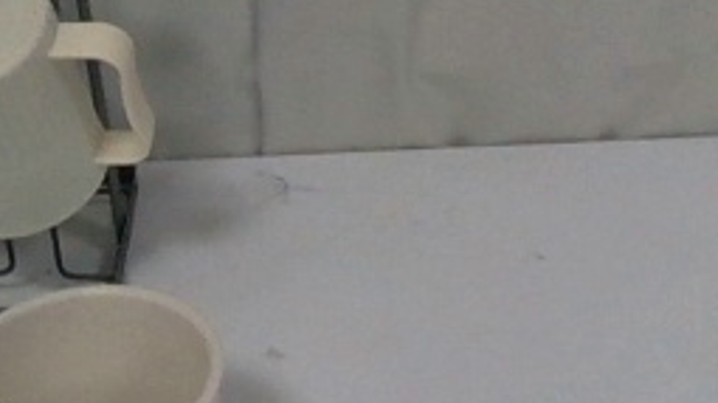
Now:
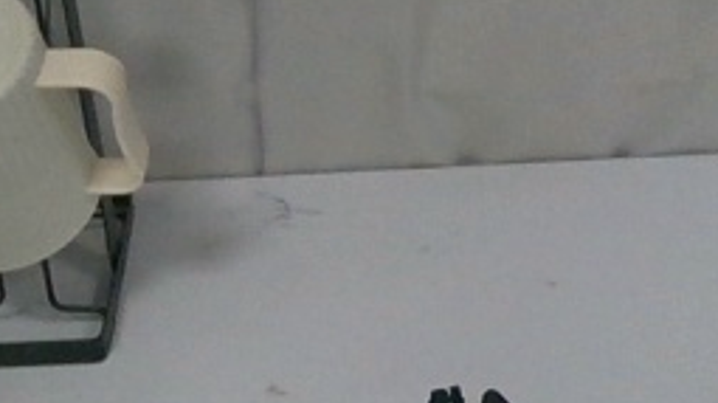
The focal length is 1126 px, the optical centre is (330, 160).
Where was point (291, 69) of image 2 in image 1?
[290, 50]
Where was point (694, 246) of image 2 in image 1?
[676, 222]
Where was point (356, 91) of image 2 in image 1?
[352, 73]
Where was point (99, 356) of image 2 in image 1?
hidden
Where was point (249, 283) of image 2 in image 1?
[249, 255]
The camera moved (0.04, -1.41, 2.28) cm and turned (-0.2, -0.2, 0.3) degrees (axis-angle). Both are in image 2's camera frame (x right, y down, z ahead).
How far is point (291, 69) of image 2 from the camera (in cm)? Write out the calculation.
Match in image 1: (290, 50)
Lens distortion: small
Corrected for the turn = (290, 50) rotated by (0.2, 0.2, -0.3) degrees = (293, 46)
Parallax in y = 46 - 69 = -23 px
Pixels from centre = 46 - 160 = -114 px
Depth = (focal length · move down - pixels from centre · move ahead) / parallax = (1126 · (-1.41) - (-114) · 2.28) / (-23) = (-1587.66 - (-259.92)) / (-23) = -1327.74 / (-23) = 57.7 cm
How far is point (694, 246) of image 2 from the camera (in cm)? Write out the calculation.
Match in image 1: (676, 222)
Lens distortion: small
Corrected for the turn = (676, 222) rotated by (0.2, 0.2, -0.3) degrees = (681, 216)
Parallax in y = 216 - 246 = -30 px
Pixels from centre = 216 - 160 = 56 px
Depth = (focal length · move down - pixels from centre · move ahead) / parallax = (1126 · (-1.41) - 56 · 2.28) / (-30) = (-1587.66 - 127.68) / (-30) = -1715.34 / (-30) = 57.2 cm
